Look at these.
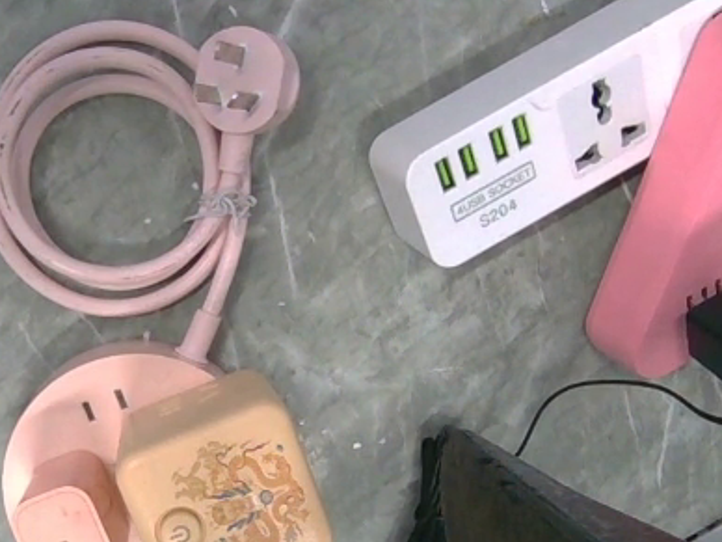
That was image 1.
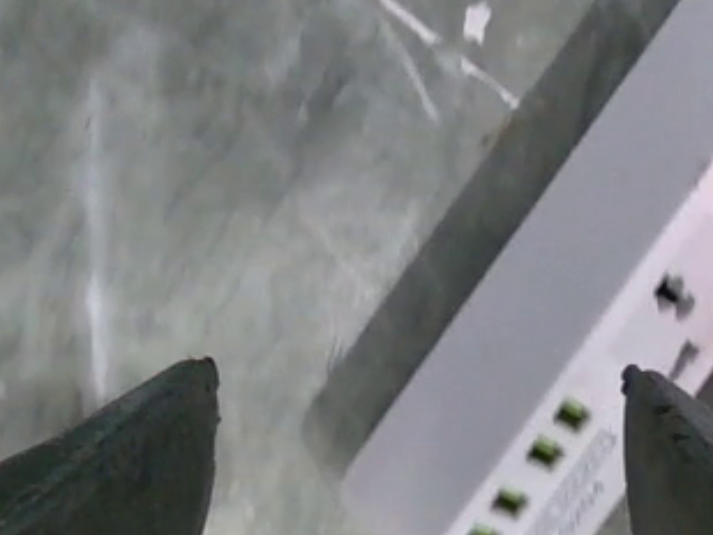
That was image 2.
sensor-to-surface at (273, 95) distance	207 millimetres.
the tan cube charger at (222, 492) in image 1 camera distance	236 millimetres.
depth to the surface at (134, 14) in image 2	197 millimetres.
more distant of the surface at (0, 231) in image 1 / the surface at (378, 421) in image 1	The surface at (378, 421) in image 1.
